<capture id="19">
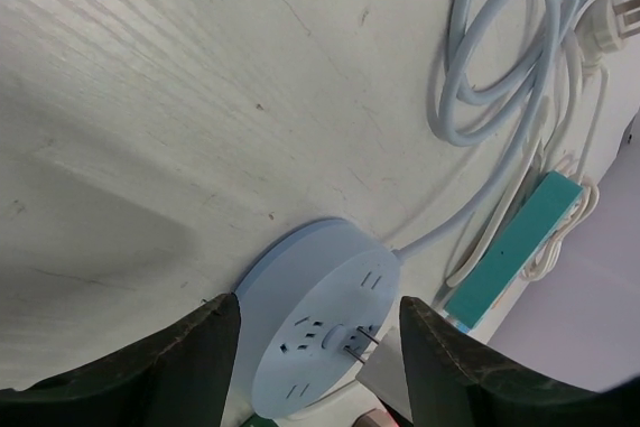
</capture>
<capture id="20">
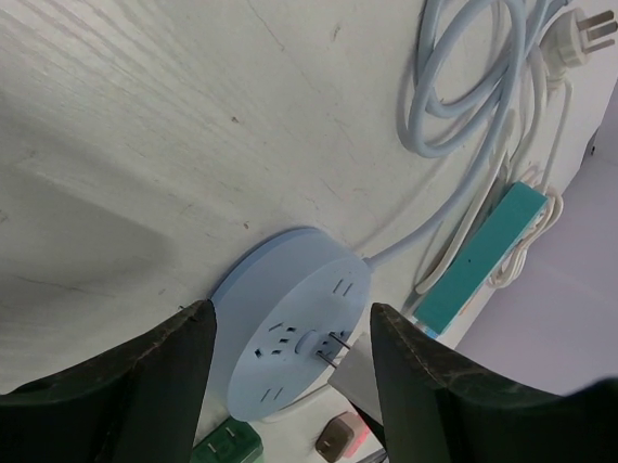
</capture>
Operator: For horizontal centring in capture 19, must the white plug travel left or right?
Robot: left
